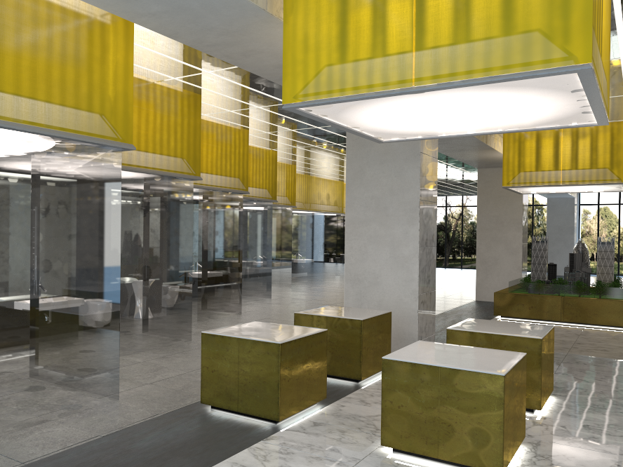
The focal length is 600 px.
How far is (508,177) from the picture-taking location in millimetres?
20568

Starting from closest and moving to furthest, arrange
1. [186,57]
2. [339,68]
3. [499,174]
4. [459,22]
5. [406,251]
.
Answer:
1. [459,22]
2. [339,68]
3. [186,57]
4. [406,251]
5. [499,174]

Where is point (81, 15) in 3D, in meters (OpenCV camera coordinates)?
(-3.12, -3.04, 7.83)

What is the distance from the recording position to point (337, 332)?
36.1 ft

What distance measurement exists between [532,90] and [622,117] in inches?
523

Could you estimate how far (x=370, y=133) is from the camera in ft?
31.6

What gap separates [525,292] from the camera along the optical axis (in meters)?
21.0

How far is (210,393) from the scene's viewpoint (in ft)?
28.0

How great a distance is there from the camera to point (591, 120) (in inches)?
354

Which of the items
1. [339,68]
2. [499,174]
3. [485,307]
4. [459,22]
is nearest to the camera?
[459,22]

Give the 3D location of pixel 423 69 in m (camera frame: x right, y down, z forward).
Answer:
(1.12, -1.71, 6.75)

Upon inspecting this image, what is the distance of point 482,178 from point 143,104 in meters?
17.7

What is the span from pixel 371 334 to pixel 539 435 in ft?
10.3

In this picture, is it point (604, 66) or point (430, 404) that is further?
point (604, 66)

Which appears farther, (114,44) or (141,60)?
(141,60)

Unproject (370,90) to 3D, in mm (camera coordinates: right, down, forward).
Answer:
(614, -1582, 6976)

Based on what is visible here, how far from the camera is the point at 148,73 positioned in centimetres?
1207

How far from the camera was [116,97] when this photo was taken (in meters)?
8.49

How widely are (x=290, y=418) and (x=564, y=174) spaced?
1427 centimetres

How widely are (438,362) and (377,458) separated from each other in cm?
132

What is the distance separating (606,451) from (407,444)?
2607 mm

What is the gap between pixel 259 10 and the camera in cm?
751

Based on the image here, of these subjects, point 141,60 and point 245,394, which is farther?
point 141,60
